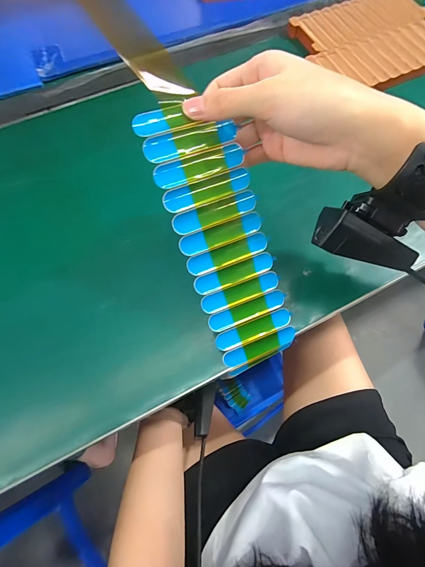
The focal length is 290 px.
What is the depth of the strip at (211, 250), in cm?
21.0
